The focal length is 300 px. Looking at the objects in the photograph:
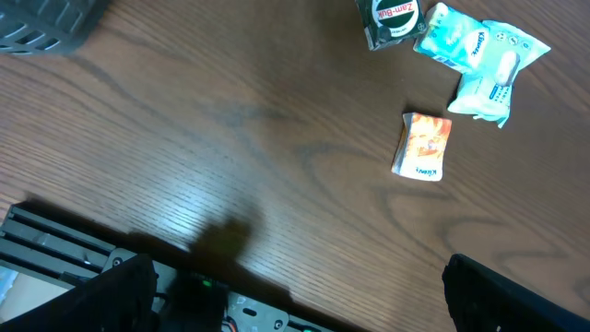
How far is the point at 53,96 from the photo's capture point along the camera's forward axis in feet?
0.99

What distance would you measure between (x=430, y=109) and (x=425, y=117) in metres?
0.04

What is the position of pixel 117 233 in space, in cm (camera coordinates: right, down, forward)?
(-19.4, 7.2, 32.1)

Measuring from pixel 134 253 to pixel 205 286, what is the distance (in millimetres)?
80

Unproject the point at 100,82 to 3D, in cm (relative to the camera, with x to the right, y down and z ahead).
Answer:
(-20.4, -8.7, 30.7)

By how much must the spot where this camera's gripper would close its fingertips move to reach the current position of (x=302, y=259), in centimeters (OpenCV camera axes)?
(0.8, 7.7, 26.2)

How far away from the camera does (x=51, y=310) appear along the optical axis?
6.0 cm

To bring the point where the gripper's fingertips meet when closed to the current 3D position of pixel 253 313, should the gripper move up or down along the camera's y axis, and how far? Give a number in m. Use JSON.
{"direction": "down", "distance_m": 0.126}

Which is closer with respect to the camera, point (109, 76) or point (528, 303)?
point (528, 303)

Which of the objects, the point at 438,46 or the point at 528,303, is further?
the point at 438,46

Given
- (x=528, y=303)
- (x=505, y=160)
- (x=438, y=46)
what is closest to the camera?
(x=528, y=303)

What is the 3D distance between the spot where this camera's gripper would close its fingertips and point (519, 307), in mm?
58

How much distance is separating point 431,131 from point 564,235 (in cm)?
27.6

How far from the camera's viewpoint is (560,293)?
42.4cm

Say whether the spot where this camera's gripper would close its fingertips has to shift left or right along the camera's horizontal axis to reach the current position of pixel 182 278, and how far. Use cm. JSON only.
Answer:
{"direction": "left", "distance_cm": 11.9}

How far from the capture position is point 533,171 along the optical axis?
0.40 m

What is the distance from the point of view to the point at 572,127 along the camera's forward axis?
1.339ft

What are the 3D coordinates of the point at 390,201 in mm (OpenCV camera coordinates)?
(116, 43, 371)

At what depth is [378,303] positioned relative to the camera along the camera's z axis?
37.8 cm

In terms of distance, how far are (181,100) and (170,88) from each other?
1.7 centimetres

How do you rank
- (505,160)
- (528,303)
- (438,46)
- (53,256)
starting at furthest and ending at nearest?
(505,160)
(438,46)
(53,256)
(528,303)

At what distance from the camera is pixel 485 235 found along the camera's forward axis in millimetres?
398

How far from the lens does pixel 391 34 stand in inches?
12.98

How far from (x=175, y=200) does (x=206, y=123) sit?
0.301ft

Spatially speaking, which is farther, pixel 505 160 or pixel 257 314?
pixel 505 160

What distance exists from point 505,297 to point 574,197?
0.49m

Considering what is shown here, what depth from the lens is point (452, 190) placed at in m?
0.39
